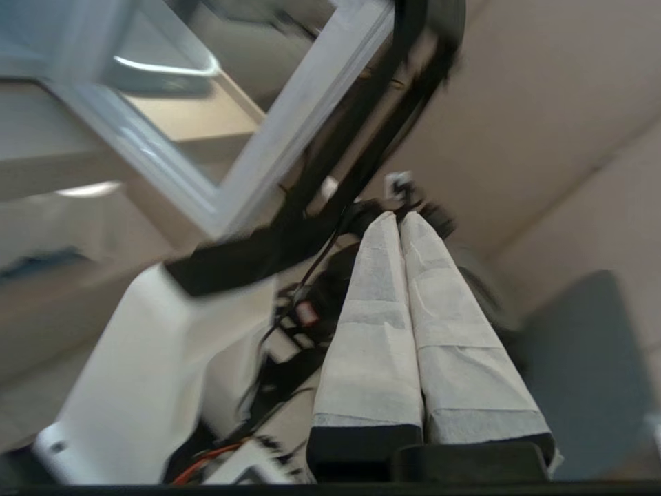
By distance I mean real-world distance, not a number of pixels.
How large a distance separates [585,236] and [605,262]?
0.377ft

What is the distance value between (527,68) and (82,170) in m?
1.501

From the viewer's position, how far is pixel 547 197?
64.87 inches

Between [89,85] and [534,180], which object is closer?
[89,85]

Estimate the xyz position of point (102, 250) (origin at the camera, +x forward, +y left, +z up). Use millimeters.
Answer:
(1091, 536, -6)

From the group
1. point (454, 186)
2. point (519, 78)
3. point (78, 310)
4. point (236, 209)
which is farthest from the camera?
point (454, 186)

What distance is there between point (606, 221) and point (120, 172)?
1542mm

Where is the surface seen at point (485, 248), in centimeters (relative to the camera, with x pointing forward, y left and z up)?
(182.4, -64.9, -0.1)

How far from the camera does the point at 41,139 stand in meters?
0.714

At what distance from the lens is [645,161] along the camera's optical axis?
1.431 meters

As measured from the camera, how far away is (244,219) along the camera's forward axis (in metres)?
0.695

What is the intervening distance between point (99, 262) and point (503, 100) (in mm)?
1457

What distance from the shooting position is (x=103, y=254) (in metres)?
1.104

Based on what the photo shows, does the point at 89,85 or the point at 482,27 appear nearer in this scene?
the point at 89,85

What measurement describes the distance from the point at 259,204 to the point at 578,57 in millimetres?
1386

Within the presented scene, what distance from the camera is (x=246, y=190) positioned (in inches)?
26.43

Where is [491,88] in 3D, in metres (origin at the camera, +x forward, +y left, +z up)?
(1.677, -0.617, 0.611)

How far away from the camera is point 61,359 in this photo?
120.0 centimetres

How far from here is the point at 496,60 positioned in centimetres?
163.9

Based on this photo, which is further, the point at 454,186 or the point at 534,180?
the point at 454,186

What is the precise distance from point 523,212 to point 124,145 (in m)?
1.457

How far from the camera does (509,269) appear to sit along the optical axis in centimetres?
177.6

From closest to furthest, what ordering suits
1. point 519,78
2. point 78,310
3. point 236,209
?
point 236,209, point 78,310, point 519,78
